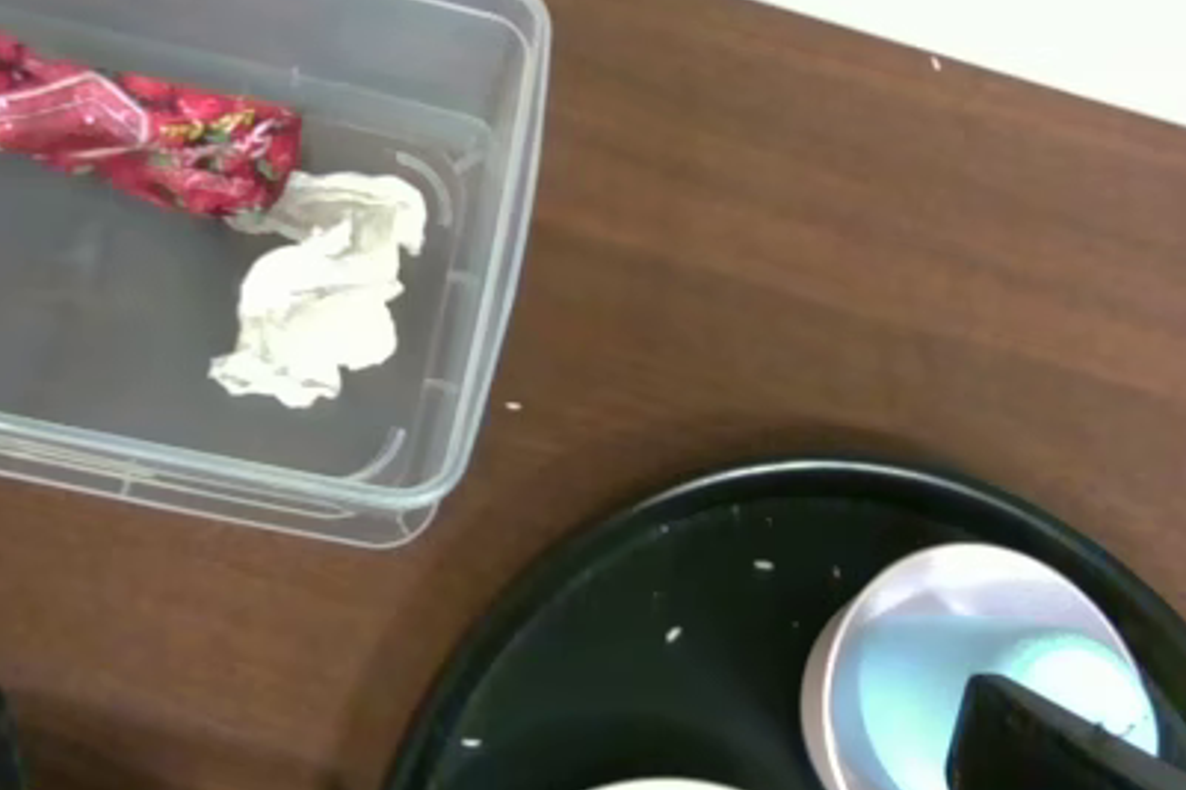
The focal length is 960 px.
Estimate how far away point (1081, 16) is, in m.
0.43
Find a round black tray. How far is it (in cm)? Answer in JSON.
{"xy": [619, 676], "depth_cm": 36.4}
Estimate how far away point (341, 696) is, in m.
0.35
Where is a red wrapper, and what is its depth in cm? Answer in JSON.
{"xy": [190, 149], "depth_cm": 38.1}
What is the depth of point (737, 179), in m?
0.44
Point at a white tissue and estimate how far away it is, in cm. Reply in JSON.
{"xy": [323, 282], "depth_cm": 36.4}
